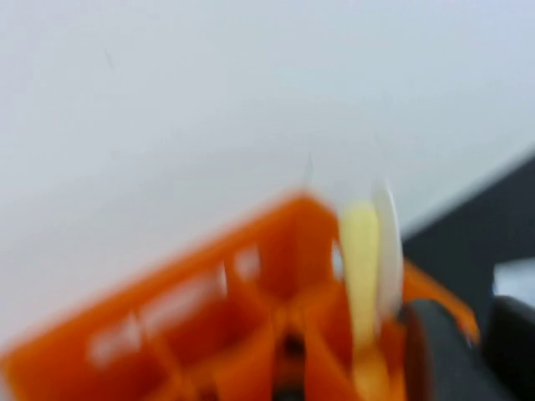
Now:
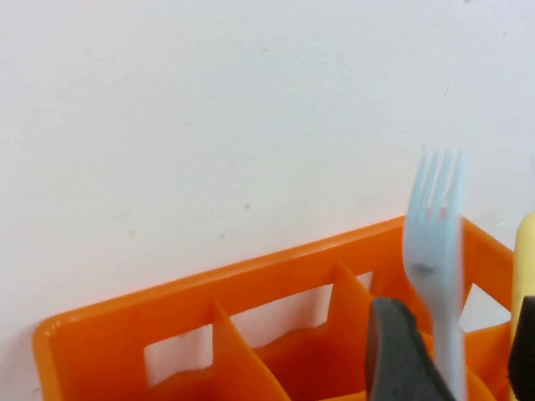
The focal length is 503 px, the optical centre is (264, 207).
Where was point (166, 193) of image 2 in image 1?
[89, 190]
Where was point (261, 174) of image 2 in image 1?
[165, 154]
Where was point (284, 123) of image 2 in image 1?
[173, 112]
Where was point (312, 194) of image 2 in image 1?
[214, 156]
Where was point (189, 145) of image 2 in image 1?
[96, 152]
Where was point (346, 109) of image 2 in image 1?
[225, 86]
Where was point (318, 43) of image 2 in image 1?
[184, 45]
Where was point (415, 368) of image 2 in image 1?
on the gripper
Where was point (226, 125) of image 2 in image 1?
[123, 129]
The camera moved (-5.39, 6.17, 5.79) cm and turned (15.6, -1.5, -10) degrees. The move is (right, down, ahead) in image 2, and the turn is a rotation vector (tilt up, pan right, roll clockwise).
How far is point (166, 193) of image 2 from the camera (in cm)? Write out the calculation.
Match in image 1: (89, 190)
Lens distortion: small
Corrected for the turn = (89, 190) rotated by (-15.6, 1.5, 10) degrees = (94, 298)
Parallax in y = 298 − 193 = 105 px
Pixels from centre = 298 − 207 = 91 px
Depth = (focal length × move down − pixels from centre × move ahead) ÷ parallax = (503 × 6.17 − 91 × 5.79) ÷ 105 = (3103.51 − 526.89) ÷ 105 = 2576.62 ÷ 105 = 24.5 cm
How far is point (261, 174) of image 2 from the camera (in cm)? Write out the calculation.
Match in image 1: (165, 154)
Lens distortion: small
Corrected for the turn = (165, 154) rotated by (-15.6, 1.5, 10) degrees = (177, 276)
Parallax in y = 276 − 174 = 102 px
Pixels from centre = 276 − 207 = 69 px
Depth = (focal length × move down − pixels from centre × move ahead) ÷ parallax = (503 × 6.17 − 69 × 5.79) ÷ 102 = (3103.51 − 399.51) ÷ 102 = 2704 ÷ 102 = 26.5 cm
